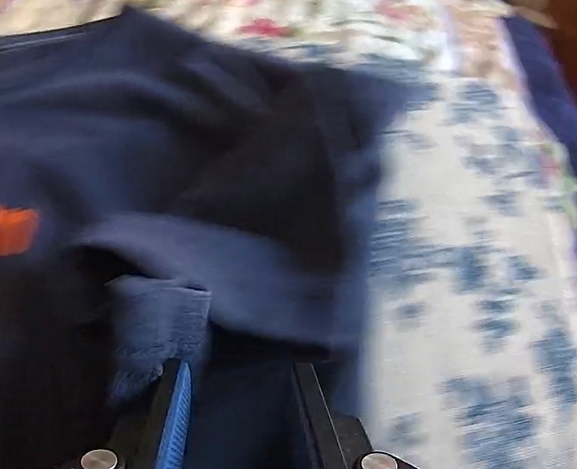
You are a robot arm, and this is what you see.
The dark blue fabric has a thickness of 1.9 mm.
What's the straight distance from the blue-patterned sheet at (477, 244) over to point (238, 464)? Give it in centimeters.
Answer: roughly 13.3 cm
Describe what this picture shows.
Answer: A two-fingered gripper reaches toward a dark navy garment with a small orange-red patch, spread on a white cloth with blue floral-looking patterning, with more colourful patterned fabric behind.
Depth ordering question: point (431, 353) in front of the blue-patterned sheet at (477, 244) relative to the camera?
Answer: yes
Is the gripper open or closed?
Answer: The gripper is open, with a gap between its two fingers.
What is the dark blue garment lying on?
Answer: It is lying on a white cloth with a blue pattern.
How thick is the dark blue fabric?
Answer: 1.9 mm
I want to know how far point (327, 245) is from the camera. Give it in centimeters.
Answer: roughly 15.6 cm
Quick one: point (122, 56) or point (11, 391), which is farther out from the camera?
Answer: point (122, 56)
